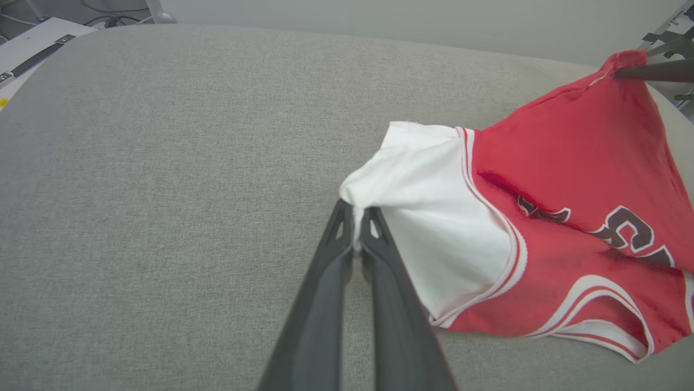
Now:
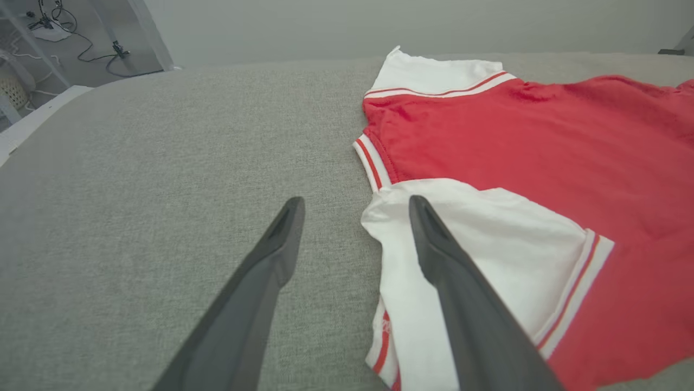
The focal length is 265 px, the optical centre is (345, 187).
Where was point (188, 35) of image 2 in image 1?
out of view
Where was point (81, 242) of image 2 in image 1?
[110, 165]
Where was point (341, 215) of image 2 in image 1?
[312, 164]
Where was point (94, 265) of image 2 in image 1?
[124, 182]
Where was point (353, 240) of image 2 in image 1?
[318, 182]
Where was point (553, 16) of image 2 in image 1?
[519, 19]
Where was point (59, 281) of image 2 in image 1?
[96, 191]
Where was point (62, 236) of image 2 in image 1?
[92, 159]
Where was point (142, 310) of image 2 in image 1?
[165, 214]
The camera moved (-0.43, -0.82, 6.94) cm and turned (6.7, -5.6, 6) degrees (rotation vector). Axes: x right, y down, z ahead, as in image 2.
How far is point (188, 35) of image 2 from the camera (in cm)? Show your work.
Same point in image 1: out of view, so can't triangulate
Depth ≈ 47.6 cm
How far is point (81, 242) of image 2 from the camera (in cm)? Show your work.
Same point in image 1: (110, 165)
Lens distortion: too large to triangulate
Depth ≈ 16.1 cm
